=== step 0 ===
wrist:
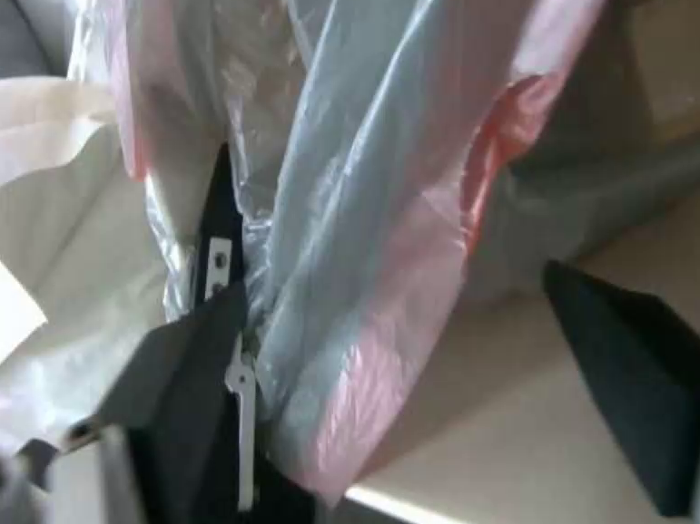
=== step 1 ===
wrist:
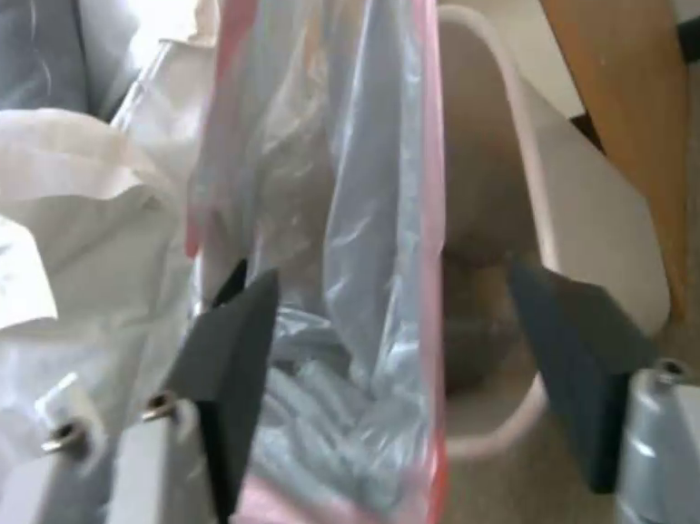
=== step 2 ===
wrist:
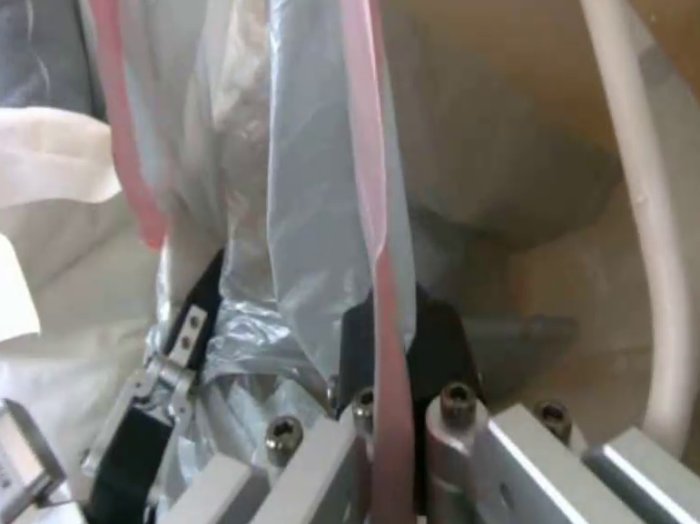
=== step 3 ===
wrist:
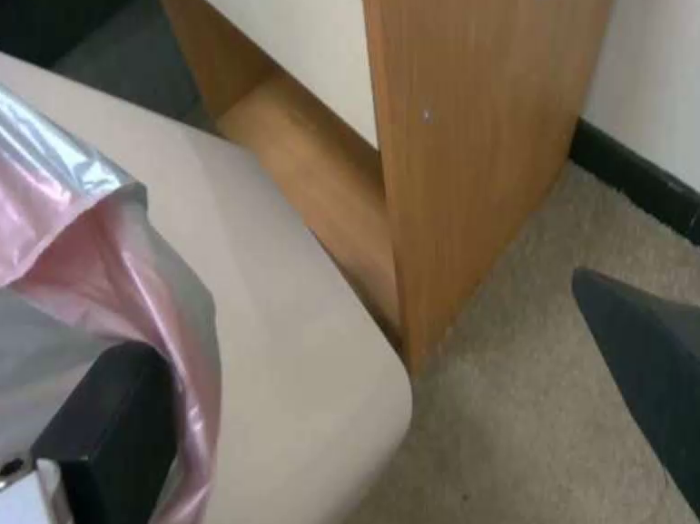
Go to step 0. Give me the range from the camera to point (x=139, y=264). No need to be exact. 40 cm.
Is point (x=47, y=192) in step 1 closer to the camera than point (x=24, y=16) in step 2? Yes.
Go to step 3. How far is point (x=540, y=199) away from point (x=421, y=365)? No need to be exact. 23 cm.
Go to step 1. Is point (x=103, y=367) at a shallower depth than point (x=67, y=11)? Yes.
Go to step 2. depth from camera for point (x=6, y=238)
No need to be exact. 32 cm.
